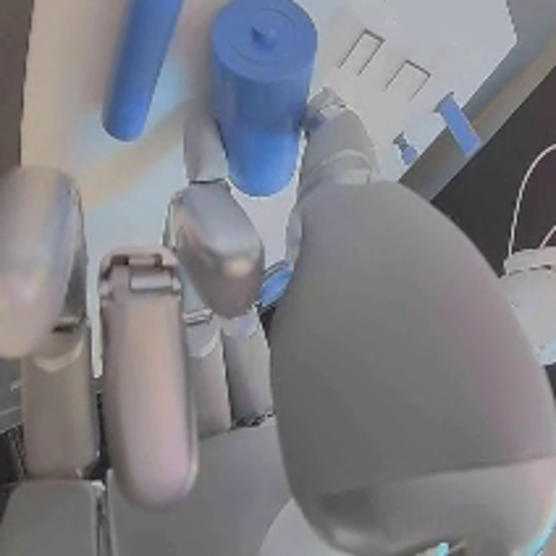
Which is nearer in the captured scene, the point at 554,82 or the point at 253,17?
the point at 253,17

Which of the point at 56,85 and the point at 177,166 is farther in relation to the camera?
the point at 177,166

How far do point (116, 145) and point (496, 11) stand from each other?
0.270m

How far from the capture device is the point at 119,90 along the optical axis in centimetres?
8.6

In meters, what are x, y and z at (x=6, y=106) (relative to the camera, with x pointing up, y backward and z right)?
(0.039, -0.084, -0.083)

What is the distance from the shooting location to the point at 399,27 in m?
0.156

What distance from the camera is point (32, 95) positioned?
82mm

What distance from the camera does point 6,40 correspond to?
0.069 metres

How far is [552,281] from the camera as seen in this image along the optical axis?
1.074 feet

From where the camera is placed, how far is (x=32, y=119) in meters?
0.088

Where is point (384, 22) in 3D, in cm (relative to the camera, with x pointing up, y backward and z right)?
(9.7, -14.6, 5.1)

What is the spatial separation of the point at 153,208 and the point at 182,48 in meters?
0.075

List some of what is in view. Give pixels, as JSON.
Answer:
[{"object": "short blue cylinder", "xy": [263, 93]}]

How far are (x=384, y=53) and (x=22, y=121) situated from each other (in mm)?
146

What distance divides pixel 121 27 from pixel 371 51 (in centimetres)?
10.6

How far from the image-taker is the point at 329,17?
0.408 feet

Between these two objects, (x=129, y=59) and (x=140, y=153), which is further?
(x=140, y=153)

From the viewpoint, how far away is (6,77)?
77 millimetres
